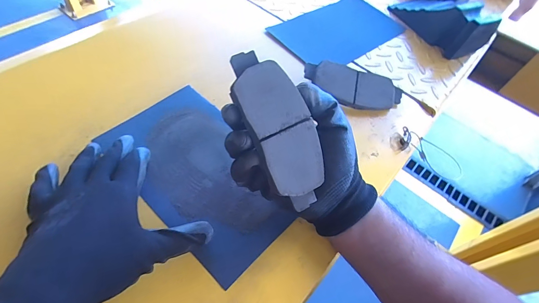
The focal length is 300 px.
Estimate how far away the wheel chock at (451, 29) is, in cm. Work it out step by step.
Endpoints: (393, 15), (500, 15)
Actual size ~ 18.8 cm
Size in the image = 500 - 393 = 107 px
Distance = focal length * actual size / size in the image = 300 * 18.8 / 107 = 52.7 cm
